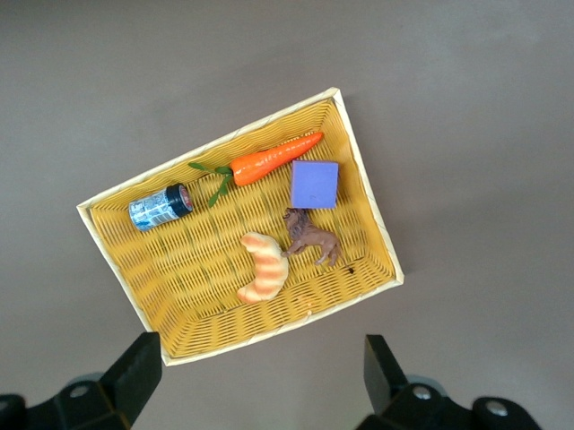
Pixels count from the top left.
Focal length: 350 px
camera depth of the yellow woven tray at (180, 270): 56 centimetres
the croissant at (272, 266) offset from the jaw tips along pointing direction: 36 centimetres
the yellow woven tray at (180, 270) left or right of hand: left
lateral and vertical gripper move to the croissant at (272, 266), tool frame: 1 centimetre left, then 6 centimetres down
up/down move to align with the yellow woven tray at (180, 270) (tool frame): 7 centimetres down
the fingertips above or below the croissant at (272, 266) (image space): below
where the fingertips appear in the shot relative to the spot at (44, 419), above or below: above
